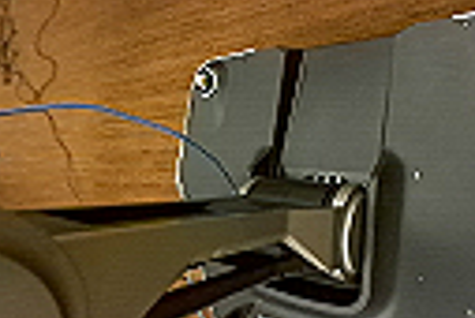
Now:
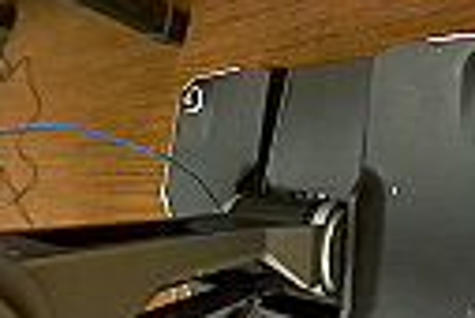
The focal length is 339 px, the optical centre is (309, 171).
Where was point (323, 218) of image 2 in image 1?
[342, 202]
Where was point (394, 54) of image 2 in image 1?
[418, 32]
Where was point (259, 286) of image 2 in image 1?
[280, 267]
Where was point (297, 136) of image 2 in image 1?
[313, 119]
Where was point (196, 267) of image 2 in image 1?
[217, 248]
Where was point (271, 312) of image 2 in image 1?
[291, 296]
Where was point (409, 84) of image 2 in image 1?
[432, 63]
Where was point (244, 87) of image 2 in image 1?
[259, 70]
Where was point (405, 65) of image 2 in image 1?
[428, 43]
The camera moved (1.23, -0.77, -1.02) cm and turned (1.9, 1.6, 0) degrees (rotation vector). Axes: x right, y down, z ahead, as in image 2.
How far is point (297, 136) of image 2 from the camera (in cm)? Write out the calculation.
In image 1: (313, 119)
Lens distortion: small
Corrected for the turn = (313, 119) rotated by (-1.9, -1.6, 0) degrees = (304, 130)
Parallax in x = 304 − 297 = 7 px, too small to triangulate
Estimated depth ≈ 58.9 cm
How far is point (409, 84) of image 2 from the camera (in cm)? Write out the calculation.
In image 1: (432, 63)
Lens distortion: small
Corrected for the turn = (432, 63) rotated by (-1.9, -1.6, 0) degrees = (420, 76)
Parallax in x = 420 − 409 = 11 px
Pixels from centre = 420 − 309 = 111 px
Depth = (focal length × move right − pixels from centre × move ahead) / parallax = (339 × 1.23 − 111 × (-1.02)) / 11 = (416.97 − (-113.22)) / 11 = 530.19 / 11 = 48.2 cm
